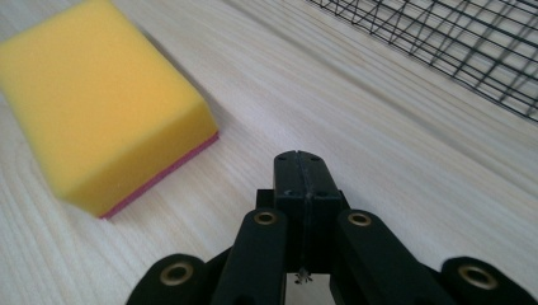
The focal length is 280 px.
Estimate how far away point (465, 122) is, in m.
0.14
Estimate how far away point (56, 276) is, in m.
0.12
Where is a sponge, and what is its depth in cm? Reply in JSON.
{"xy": [113, 115], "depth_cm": 12.2}
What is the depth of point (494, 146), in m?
0.13
